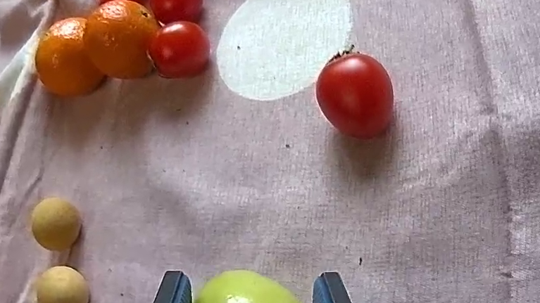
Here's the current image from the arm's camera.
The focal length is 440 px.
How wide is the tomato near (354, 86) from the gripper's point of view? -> Just about 2.7 cm.
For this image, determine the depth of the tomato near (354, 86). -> The tomato near (354, 86) sits about 14.1 cm away.
